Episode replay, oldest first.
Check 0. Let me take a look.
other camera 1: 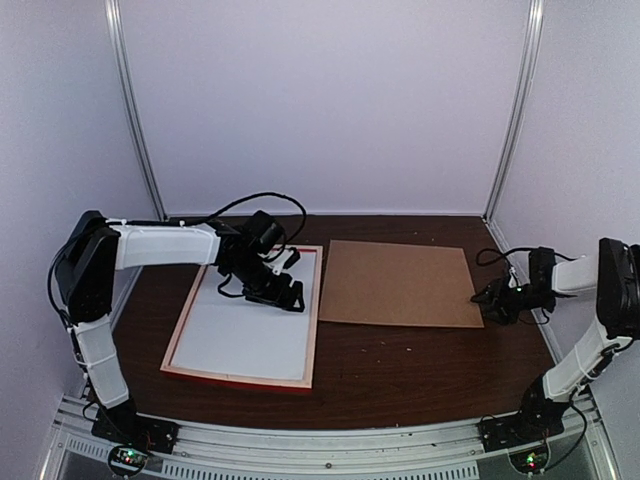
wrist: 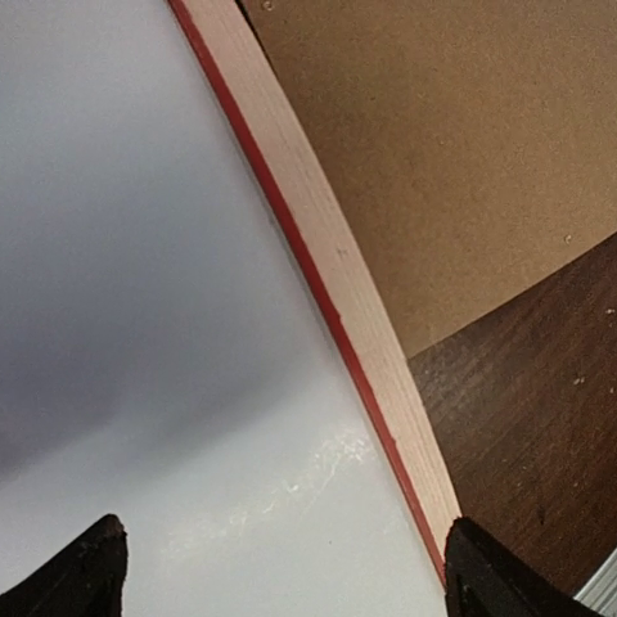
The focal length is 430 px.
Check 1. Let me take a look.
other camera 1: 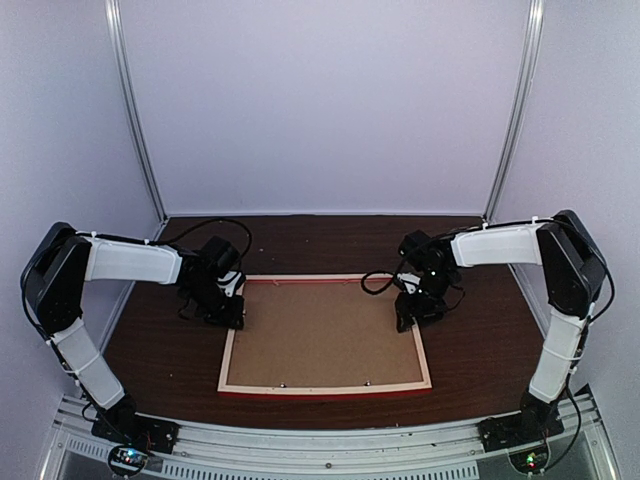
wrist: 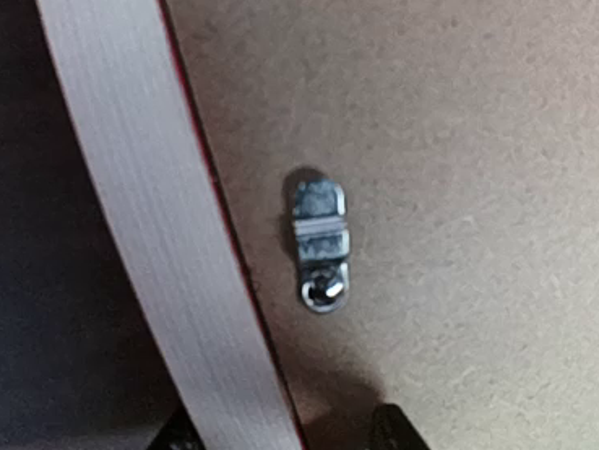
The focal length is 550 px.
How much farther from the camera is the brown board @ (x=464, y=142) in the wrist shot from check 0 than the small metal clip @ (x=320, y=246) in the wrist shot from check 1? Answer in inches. 3.0 inches
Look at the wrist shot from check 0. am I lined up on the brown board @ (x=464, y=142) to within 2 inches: no
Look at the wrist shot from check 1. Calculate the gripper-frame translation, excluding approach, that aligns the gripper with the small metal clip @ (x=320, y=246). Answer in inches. right 0.2 inches / up 1.5 inches
